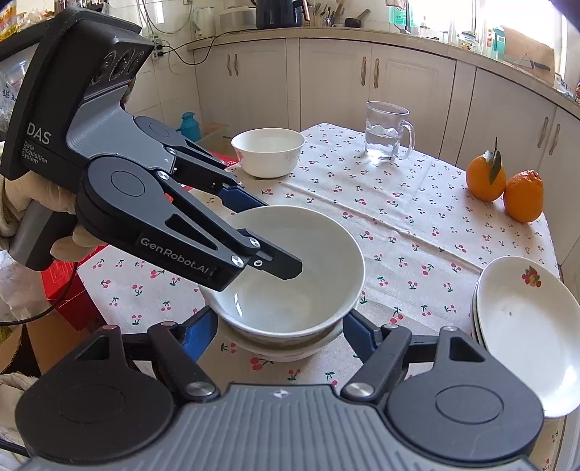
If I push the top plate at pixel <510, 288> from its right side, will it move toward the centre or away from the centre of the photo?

toward the centre

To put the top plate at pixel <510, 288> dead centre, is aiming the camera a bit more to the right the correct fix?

yes

